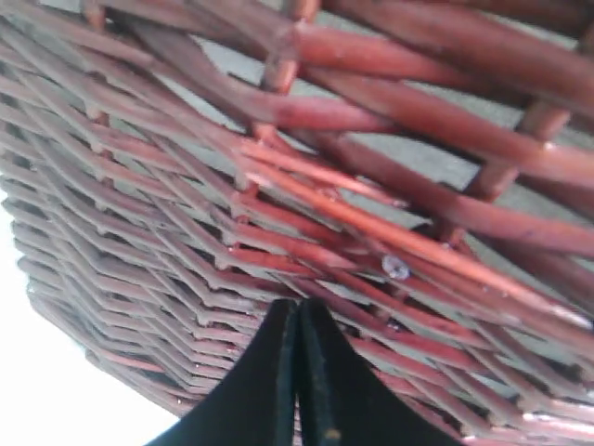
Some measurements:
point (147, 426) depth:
9 in
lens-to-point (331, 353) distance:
3 in
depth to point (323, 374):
3 in
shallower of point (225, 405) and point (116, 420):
point (225, 405)
